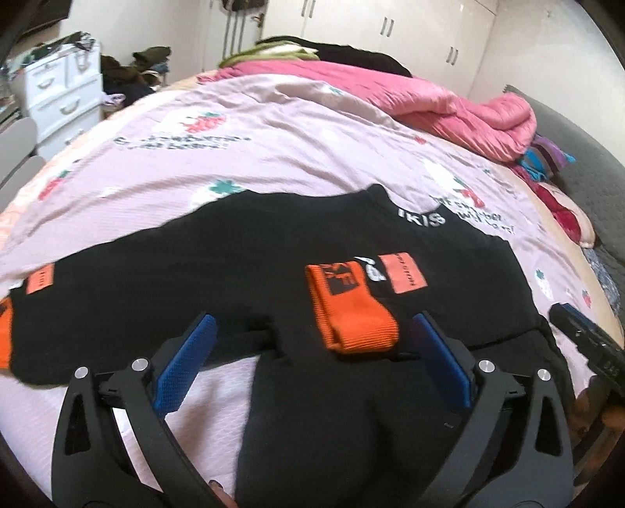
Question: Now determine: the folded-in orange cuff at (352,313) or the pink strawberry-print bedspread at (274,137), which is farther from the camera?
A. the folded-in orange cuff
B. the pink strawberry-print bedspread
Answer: B. the pink strawberry-print bedspread

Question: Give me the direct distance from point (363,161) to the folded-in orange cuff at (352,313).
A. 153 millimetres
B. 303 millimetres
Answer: B. 303 millimetres

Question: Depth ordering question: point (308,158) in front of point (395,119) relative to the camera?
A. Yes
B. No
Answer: A. Yes

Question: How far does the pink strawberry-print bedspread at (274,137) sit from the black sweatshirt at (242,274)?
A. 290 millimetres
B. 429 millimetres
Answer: A. 290 millimetres

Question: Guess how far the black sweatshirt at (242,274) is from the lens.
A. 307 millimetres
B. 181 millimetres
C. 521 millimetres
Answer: B. 181 millimetres

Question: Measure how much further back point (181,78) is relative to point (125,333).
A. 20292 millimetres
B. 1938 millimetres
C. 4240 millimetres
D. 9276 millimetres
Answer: B. 1938 millimetres

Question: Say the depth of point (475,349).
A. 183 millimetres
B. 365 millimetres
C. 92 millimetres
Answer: A. 183 millimetres

